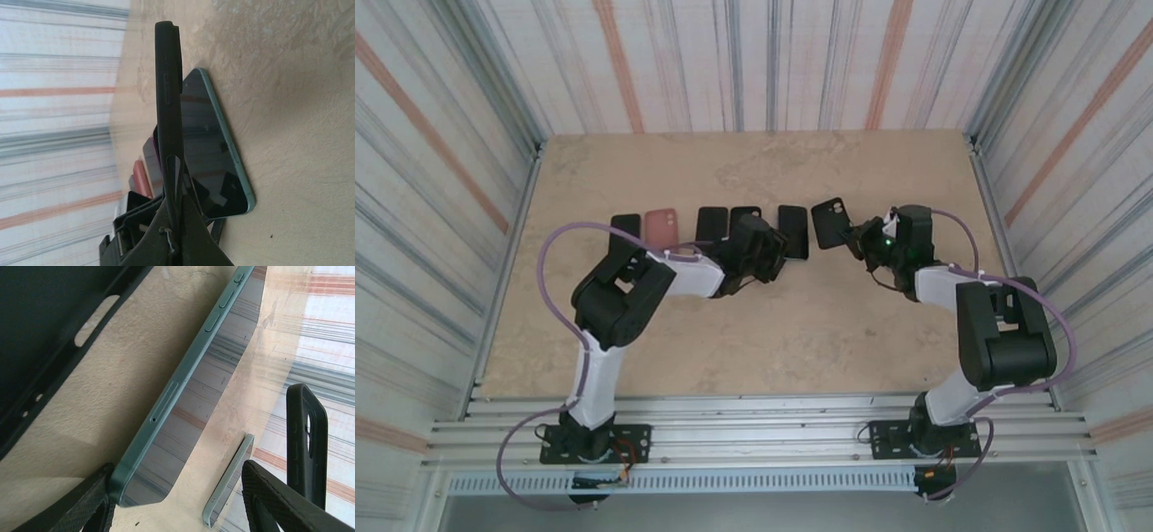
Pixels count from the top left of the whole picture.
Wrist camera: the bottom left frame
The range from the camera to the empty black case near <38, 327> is 5.1 centimetres.
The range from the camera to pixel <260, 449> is 59.5 centimetres.
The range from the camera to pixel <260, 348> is 24.1 centimetres.
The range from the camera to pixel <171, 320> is 9.7 centimetres.
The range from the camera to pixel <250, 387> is 26.5 centimetres.
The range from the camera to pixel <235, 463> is 31.6 centimetres.
